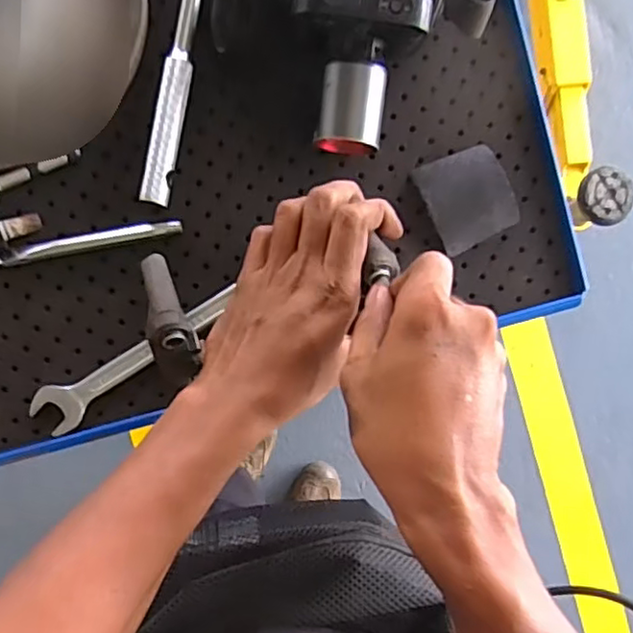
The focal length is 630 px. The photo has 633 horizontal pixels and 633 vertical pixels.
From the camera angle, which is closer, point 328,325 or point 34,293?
point 328,325

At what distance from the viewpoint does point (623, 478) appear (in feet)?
5.028

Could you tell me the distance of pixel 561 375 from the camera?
1.498 metres

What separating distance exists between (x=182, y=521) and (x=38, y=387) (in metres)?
0.161

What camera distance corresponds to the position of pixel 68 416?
1.414 feet

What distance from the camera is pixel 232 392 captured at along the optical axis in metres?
0.377

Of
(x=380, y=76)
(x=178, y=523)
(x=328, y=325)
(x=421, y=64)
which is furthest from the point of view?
(x=421, y=64)

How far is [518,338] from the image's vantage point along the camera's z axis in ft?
4.713

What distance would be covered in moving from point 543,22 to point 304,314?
4.235 ft

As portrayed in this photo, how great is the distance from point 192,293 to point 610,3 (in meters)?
1.583

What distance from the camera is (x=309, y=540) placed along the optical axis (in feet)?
1.411

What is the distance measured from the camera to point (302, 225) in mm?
404

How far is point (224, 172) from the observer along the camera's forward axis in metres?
0.469

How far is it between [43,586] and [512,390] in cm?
133.0

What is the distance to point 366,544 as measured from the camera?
0.416m

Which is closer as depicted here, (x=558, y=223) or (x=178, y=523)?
(x=178, y=523)

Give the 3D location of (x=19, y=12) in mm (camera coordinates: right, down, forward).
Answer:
(-243, -242, 564)

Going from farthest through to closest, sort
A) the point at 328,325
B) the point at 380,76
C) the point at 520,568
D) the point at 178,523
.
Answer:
the point at 380,76 → the point at 328,325 → the point at 178,523 → the point at 520,568

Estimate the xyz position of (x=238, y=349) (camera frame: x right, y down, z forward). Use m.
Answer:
(-0.048, 0.022, 0.391)

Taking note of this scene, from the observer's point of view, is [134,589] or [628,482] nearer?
[134,589]

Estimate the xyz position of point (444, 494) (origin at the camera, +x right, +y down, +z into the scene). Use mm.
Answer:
(61, 86, 294)

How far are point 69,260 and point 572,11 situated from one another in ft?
4.333
